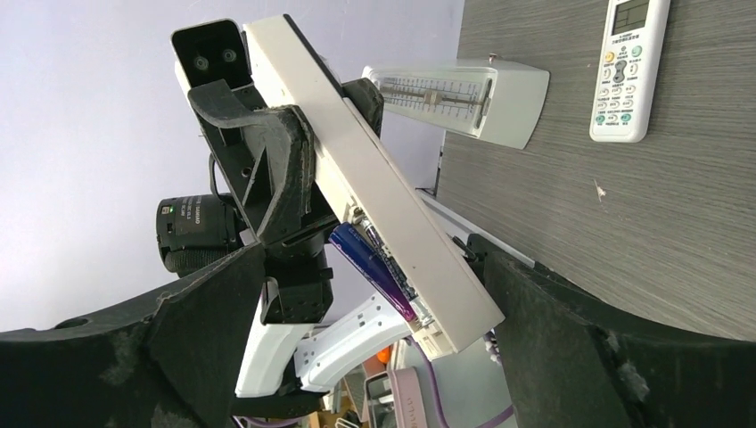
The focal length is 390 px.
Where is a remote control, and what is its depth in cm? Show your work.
Location: (636, 17)
Opposite edges: (600, 65), (656, 74)
Size in pixels = sqrt((656 - 600)^2 + (74 - 65)^2) = 57 px
Actual size: about 4.7 cm
Depth = focal length * actual size / size in pixels = 390 * 4.7 / 57 = 32.2 cm
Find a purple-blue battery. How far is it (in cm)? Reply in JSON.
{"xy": [345, 238], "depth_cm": 14.3}
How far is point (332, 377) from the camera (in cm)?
49.0
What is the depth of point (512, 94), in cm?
42.5
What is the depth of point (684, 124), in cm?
29.9
